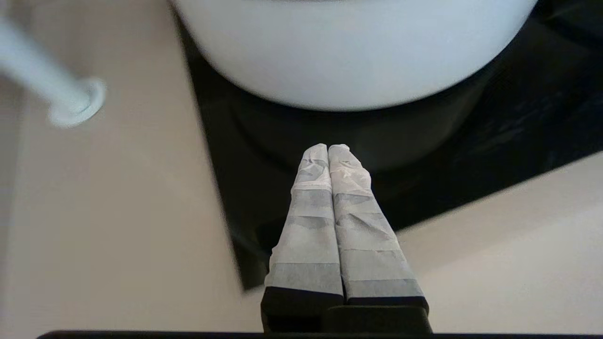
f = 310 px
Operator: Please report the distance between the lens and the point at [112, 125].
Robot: It's about 28.0 cm away.
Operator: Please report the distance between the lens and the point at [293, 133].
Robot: It's about 25.2 cm away.
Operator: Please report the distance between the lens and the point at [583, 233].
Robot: It's about 19.7 cm away.
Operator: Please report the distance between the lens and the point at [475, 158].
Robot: It's about 22.6 cm away.
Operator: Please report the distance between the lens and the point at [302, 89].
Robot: It's about 22.9 cm away.
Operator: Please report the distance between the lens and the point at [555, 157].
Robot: It's about 21.9 cm away.
